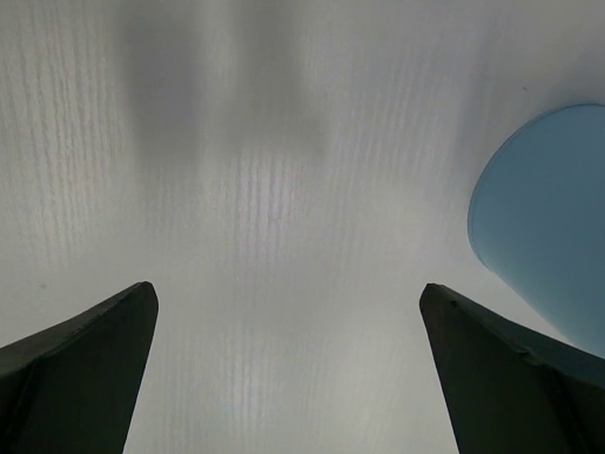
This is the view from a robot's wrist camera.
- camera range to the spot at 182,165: 20 centimetres
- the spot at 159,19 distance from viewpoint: 17 centimetres
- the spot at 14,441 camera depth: 7 centimetres
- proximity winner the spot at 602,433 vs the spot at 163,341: the spot at 602,433
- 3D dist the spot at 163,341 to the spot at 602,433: 21 centimetres
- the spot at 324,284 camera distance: 24 centimetres
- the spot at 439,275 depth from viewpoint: 26 centimetres
